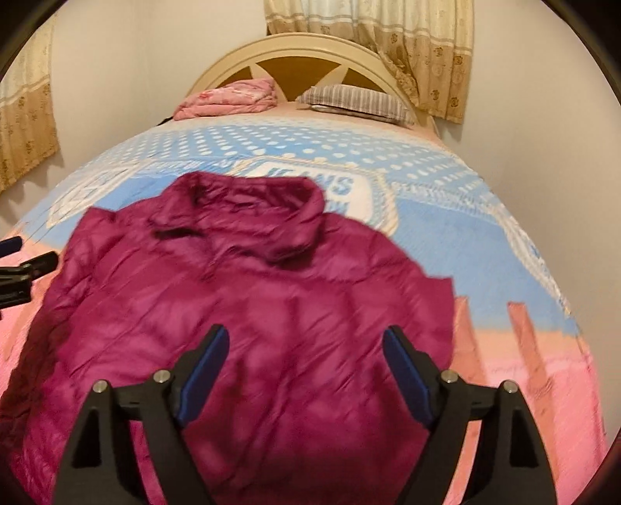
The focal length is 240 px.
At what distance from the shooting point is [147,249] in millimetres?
232

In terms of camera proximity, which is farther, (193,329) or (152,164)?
(152,164)

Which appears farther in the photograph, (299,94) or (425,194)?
(299,94)

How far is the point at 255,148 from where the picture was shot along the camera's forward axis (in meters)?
0.544

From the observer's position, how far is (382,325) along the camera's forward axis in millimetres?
162

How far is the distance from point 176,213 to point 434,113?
161.4 centimetres

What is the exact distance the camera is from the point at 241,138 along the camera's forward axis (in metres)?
0.628

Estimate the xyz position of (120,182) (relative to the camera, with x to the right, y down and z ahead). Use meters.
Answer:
(-0.436, -0.197, 0.418)

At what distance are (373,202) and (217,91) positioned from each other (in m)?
1.230

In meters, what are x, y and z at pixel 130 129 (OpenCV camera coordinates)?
(-1.524, -1.198, 1.419)

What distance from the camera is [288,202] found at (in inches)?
12.07

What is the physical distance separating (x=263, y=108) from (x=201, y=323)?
1.267m

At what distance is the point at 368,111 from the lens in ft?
3.346

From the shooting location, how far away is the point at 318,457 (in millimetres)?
107

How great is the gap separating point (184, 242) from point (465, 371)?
0.320 metres

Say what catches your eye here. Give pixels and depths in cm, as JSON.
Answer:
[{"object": "glossy magenta quilted puffer jacket", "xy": [272, 319], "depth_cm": 17.3}]

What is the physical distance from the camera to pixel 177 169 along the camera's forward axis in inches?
17.84

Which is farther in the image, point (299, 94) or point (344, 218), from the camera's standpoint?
point (299, 94)
